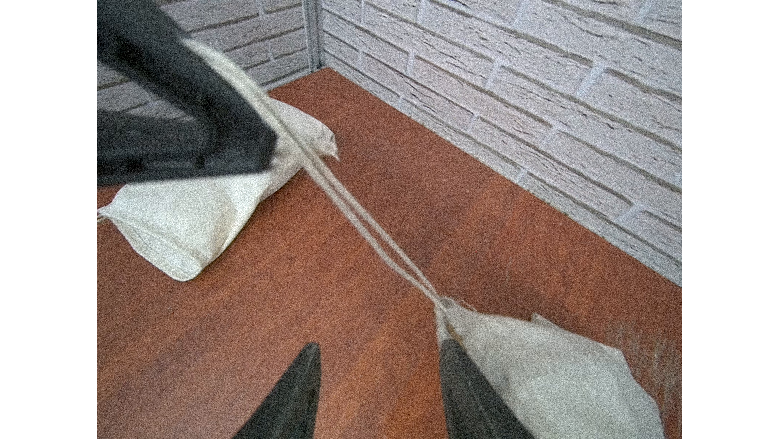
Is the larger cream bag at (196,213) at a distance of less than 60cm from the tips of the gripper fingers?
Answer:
yes
